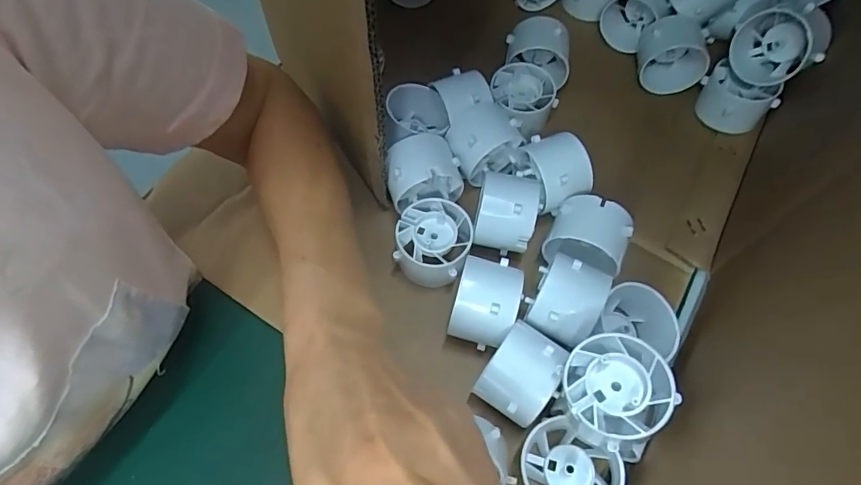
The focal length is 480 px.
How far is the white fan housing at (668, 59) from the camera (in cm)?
38.4
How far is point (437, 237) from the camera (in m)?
0.30
